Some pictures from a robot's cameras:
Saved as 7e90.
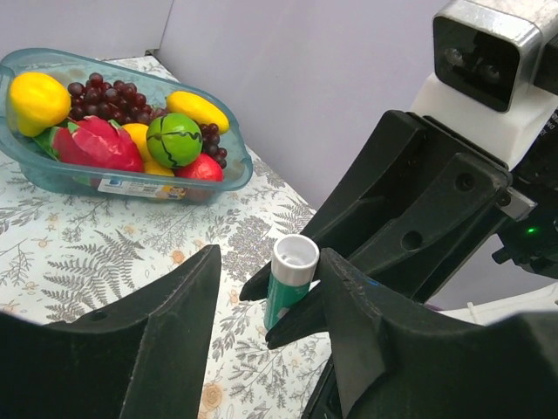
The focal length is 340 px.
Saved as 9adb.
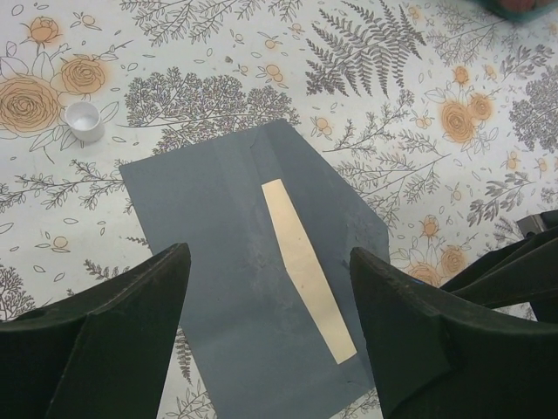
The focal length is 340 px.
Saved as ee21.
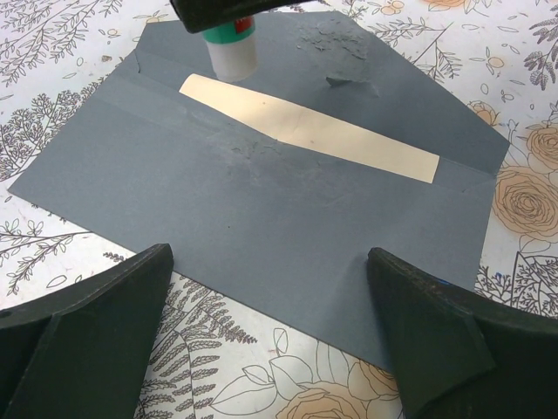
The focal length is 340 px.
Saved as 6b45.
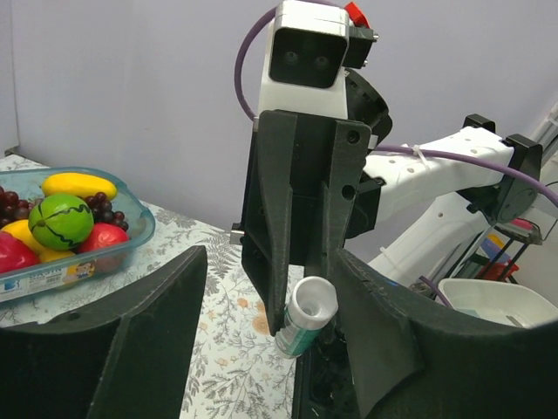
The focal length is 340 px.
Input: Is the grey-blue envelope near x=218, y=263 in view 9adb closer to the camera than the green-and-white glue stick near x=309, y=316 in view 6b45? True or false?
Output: False.
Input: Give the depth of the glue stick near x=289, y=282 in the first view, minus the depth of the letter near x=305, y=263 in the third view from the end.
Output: -4.5 inches.
